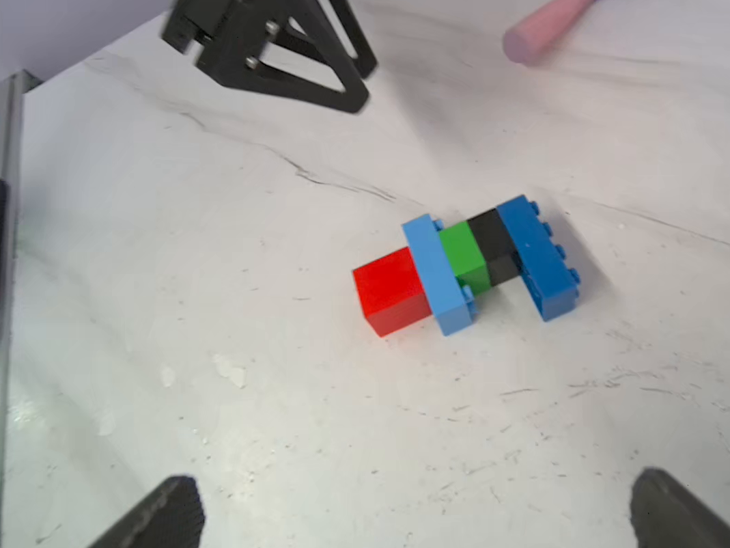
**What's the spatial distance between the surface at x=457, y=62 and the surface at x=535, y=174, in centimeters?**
13.9 centimeters.

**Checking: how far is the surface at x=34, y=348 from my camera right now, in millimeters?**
401 millimeters.

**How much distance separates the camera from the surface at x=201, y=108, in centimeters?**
48.2 centimeters.

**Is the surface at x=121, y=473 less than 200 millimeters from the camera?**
No.

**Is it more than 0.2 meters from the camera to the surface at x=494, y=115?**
Yes.

